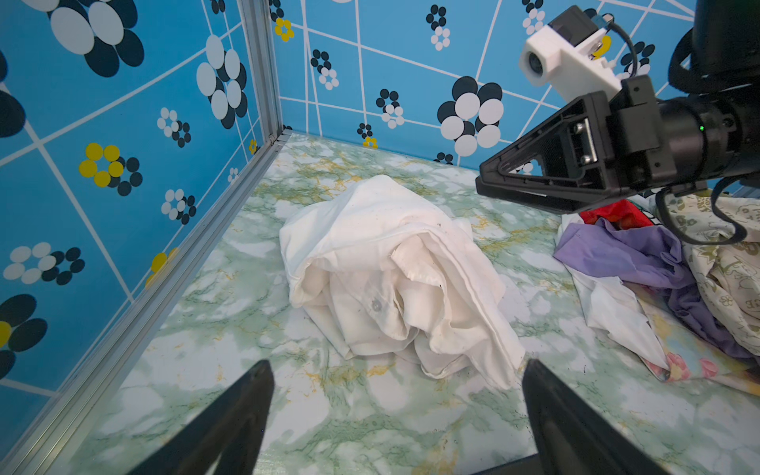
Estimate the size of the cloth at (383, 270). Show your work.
Physical size ≈ 25.7 cm
Endpoints: (281, 248), (501, 297)
Size in pixels = √((501 − 281)² + (297 − 248)²) = 225 px
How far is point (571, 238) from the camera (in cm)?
52.0
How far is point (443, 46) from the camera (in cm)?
53.0
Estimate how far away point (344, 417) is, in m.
0.288
